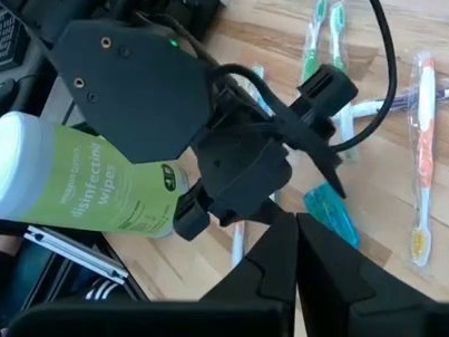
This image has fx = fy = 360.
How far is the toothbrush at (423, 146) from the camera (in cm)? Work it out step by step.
True size ≈ 19.0 cm
Opposite edges: (420, 266), (427, 54)
Size in pixels = √((427 - 420)² + (266 - 54)²) = 212 px
Distance from the camera = focal length × true size / size in pixels = 360 × 19.0 / 212 = 32.3 cm
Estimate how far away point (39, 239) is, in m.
0.51
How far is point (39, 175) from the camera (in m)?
0.34
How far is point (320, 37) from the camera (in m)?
0.42
